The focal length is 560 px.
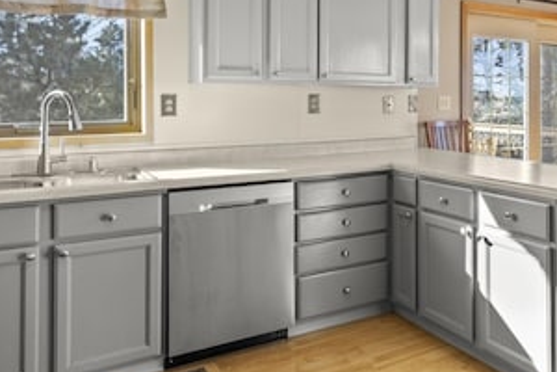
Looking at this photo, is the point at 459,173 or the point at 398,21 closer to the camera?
the point at 459,173

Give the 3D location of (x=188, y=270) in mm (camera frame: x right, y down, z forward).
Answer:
(-381, 366, 2777)

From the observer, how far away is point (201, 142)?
11.0 feet

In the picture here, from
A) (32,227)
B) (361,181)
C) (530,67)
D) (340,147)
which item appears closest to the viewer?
(32,227)

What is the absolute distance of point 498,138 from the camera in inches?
177

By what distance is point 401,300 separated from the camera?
124 inches

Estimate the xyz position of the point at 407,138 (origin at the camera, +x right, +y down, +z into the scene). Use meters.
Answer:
(0.93, -0.34, 3.93)

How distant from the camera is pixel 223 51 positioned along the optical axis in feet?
10.2

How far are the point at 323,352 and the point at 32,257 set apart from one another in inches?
52.9

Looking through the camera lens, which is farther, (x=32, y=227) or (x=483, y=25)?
(x=483, y=25)

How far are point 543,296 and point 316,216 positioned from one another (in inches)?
48.0

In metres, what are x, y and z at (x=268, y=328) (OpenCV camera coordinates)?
(-0.02, 0.68, 2.96)

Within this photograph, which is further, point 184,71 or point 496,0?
point 496,0

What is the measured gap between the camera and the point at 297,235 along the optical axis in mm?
2983

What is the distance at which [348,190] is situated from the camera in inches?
120

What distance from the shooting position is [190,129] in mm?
3316

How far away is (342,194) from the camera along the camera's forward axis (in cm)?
304

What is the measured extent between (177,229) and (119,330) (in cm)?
46

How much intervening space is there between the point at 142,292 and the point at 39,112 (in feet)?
3.56

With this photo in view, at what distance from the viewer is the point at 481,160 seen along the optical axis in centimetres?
302

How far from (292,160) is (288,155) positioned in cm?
18

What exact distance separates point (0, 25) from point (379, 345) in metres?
2.44

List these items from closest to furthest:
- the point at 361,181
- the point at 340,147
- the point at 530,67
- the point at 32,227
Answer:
the point at 32,227
the point at 361,181
the point at 340,147
the point at 530,67
